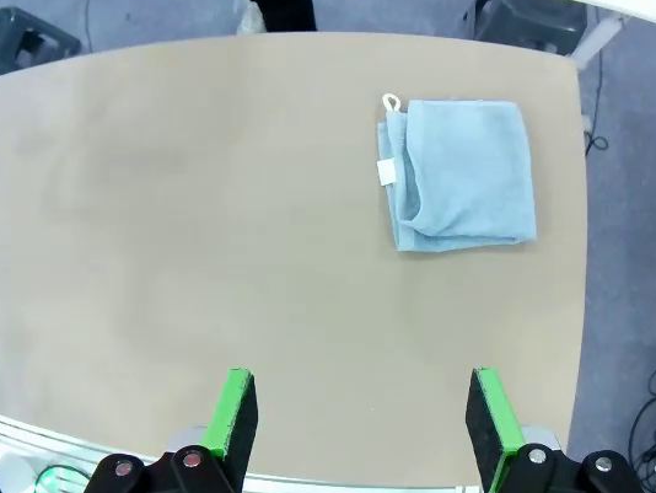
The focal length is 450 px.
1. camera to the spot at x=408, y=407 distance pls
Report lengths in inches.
The spot at x=408, y=407 sits about 20.5 in away.
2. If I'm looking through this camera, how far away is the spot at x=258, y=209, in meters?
0.557 m.
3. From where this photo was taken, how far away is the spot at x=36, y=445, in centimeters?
Roughly 71.2 cm.
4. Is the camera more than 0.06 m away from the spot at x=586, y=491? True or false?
true
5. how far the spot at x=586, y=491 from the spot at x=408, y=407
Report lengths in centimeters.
About 46.3 cm.
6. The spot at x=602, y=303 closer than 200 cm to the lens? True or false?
true
